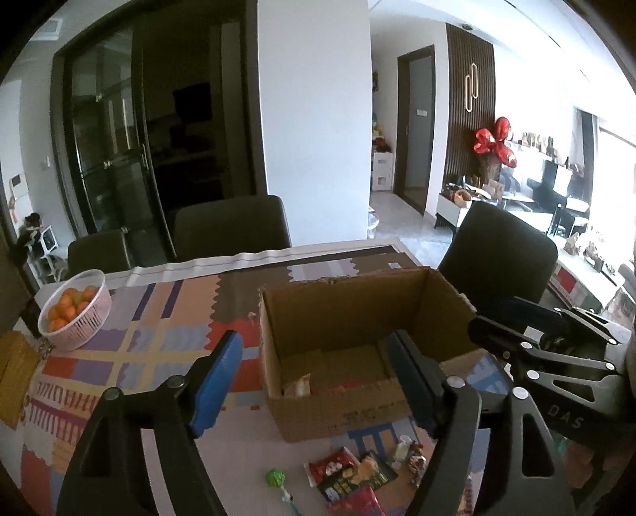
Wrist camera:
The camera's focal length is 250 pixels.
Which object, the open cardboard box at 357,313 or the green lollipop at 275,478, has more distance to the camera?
the open cardboard box

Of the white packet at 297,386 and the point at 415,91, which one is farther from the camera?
the point at 415,91

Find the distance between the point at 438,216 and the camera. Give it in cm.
232.4 centimetres

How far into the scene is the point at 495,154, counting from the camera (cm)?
176.6 centimetres

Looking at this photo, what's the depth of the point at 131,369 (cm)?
32.7 centimetres

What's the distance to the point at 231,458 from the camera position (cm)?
23.2 centimetres

